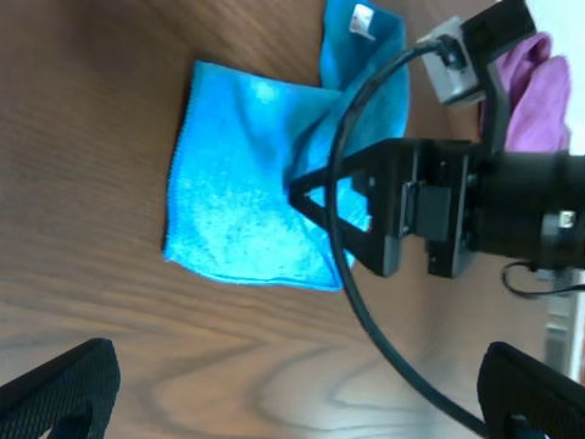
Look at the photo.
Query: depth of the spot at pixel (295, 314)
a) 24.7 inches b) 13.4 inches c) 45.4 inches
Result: b
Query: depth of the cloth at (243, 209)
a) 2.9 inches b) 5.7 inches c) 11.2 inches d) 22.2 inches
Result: c
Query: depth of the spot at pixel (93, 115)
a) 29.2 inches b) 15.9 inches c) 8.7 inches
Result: c
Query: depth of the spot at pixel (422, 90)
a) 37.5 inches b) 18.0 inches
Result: b
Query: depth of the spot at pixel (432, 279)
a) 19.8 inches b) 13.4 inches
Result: a
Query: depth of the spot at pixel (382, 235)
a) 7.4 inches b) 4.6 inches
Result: a
